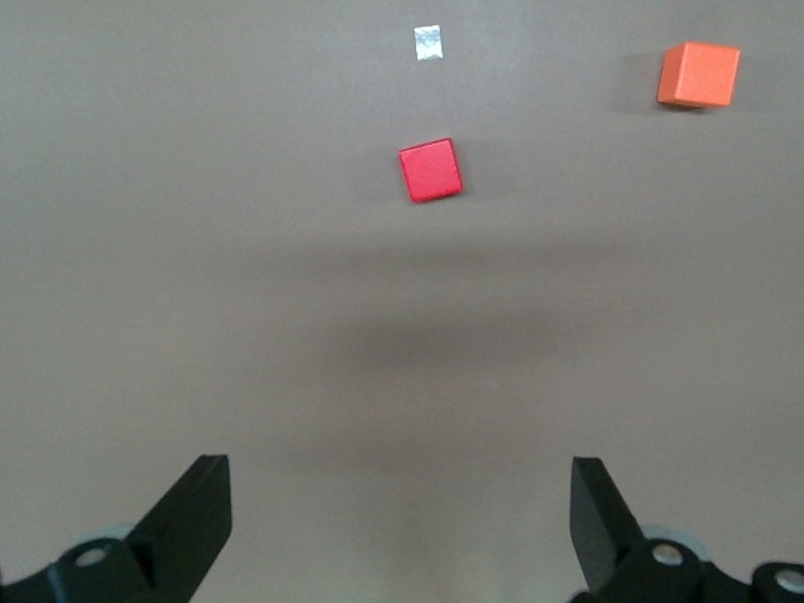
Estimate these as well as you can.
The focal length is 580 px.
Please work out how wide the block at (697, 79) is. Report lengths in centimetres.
6.1 cm
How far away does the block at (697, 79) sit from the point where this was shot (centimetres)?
49.5 cm
